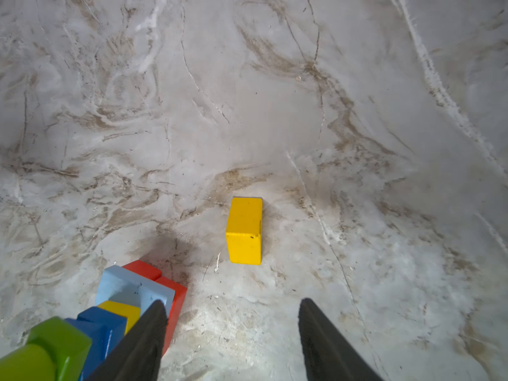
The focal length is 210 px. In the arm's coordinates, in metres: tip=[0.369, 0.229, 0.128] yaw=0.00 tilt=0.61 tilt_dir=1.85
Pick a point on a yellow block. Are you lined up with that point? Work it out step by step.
Yellow block: at (244, 231)
Spot straight below the gripper: (252, 261)
Error right in the picture ≈ -0.004 m
Error up in the picture ≈ 0.027 m
Picture right, in the arm's axes = (cos(yaw), sin(yaw)) = (cos(0.00), sin(0.00)) = (1.000, 0.000)
Picture up, in the arm's axes = (-sin(yaw), cos(yaw)) = (0.000, 1.000)
Move = error right × picture right + error up × picture up = -0.004 × (1.000, 0.000) + 0.027 × (0.000, 1.000) = (-0.004, 0.027) m
Goal = tip + move = (0.369, 0.229) + (-0.004, 0.027) = (0.365, 0.256) m
Length of the move = √((-0.004)² + 0.027²) = 0.027 m
Lined up (within 0.02 m)? 0.027 ≥ 0.02, so no
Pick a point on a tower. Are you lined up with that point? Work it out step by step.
Tower: at (117, 317)
Spot straight below the gripper: (252, 261)
Error right in the picture ≈ -0.092 m
Error up in the picture ≈ -0.028 m
Picture right, in the arm's axes = (cos(yaw), sin(yaw)) = (cos(0.00), sin(0.00)) = (1.000, 0.000)
Picture up, in the arm's axes = (-sin(yaw), cos(yaw)) = (0.000, 1.000)
Move = error right × picture right + error up × picture up = -0.092 × (1.000, 0.000) + (-0.028) × (0.000, 1.000) = (-0.092, -0.028) m
Goal = tip + move = (0.369, 0.229) + (-0.092, -0.028) = (0.277, 0.201) m
Length of the move = √((-0.092)² + (-0.028)²) = 0.096 m
Lined up (within 0.02 m)? 0.096 ≥ 0.02, so no
